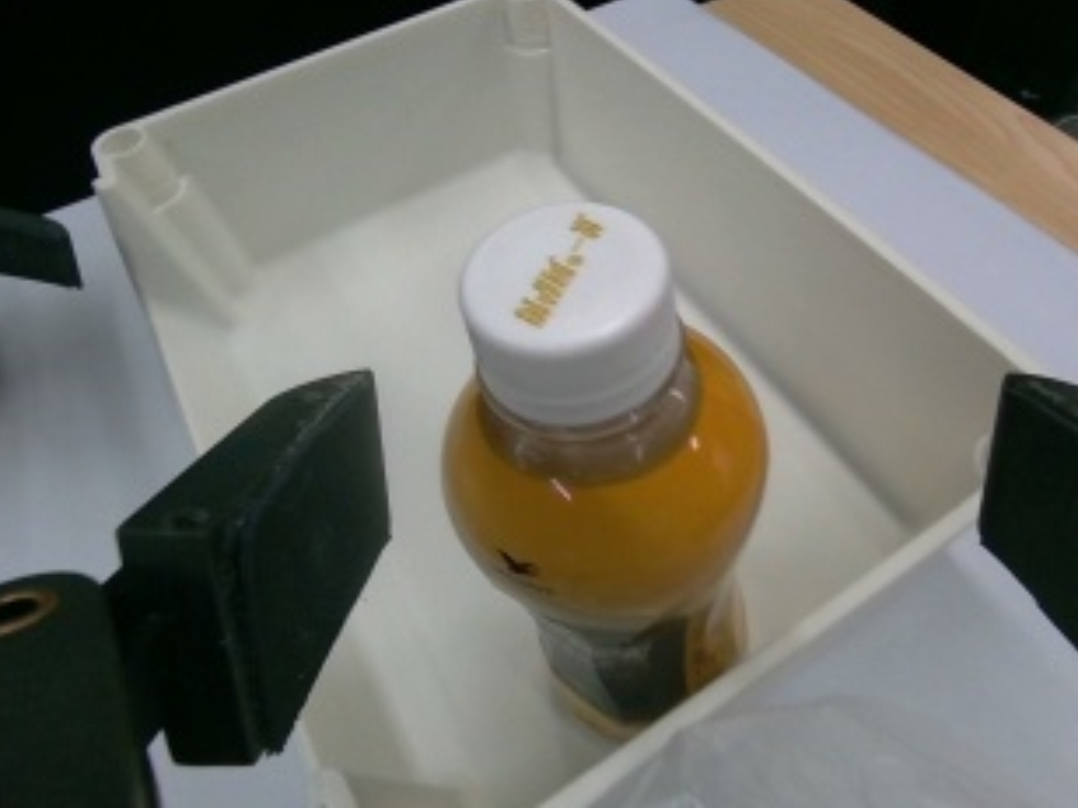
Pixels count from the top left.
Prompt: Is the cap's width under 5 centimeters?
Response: Yes.

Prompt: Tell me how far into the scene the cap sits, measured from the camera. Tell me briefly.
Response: About 10.1 centimeters from the camera.

